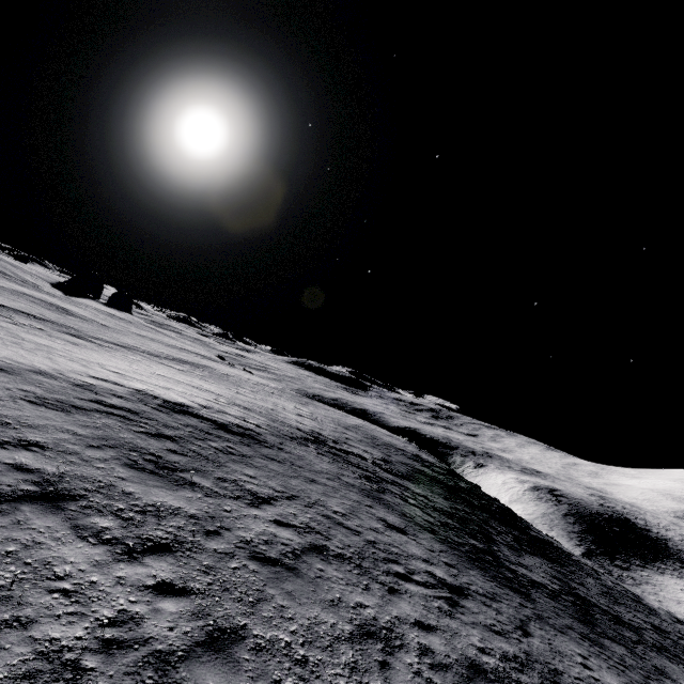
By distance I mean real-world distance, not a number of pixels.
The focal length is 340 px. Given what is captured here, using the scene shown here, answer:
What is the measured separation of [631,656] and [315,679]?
53.7 ft

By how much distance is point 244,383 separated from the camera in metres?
34.7

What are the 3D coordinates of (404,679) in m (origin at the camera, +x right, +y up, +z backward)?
(1.09, -5.90, -5.99)

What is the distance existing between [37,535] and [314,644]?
4798 millimetres

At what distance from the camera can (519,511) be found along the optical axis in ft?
256

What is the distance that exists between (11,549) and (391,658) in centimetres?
652

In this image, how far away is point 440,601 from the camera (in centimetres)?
948

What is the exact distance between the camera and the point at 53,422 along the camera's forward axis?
927cm

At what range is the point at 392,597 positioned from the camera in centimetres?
840

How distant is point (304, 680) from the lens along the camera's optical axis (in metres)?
5.01

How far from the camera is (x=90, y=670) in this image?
386 centimetres

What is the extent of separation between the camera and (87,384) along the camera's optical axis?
543 inches

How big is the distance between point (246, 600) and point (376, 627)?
114 inches

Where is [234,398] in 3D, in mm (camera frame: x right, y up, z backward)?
(-7420, -3876, -23625)

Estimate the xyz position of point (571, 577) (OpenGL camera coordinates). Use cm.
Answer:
(1381, -1420, -2061)

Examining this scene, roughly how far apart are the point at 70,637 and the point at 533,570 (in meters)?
21.2

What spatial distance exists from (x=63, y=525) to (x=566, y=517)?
94840 mm

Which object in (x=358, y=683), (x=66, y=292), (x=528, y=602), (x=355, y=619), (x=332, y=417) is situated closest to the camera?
(x=358, y=683)

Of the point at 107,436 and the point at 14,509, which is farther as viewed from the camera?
the point at 107,436

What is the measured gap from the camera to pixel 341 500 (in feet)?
43.5

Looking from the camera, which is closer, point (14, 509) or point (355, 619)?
point (14, 509)

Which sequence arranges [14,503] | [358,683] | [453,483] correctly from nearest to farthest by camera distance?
1. [358,683]
2. [14,503]
3. [453,483]

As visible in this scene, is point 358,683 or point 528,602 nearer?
point 358,683
